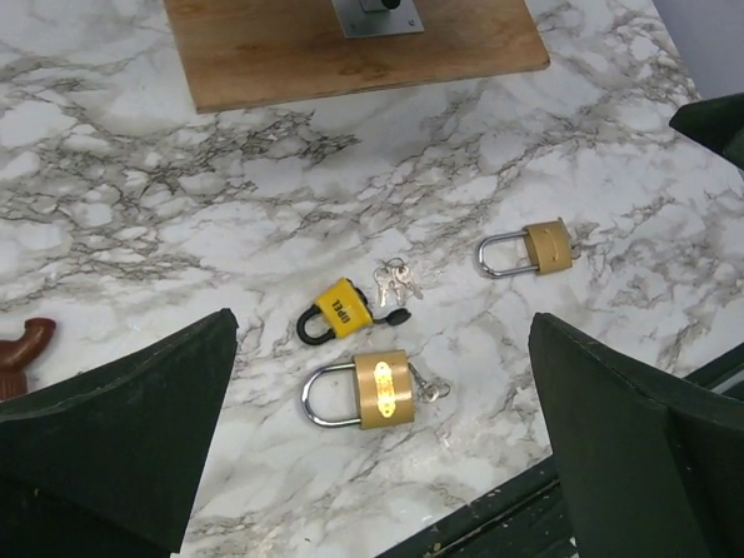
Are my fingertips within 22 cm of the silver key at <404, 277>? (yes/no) No
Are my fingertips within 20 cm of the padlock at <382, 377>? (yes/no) No
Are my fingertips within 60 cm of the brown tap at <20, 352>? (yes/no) Yes
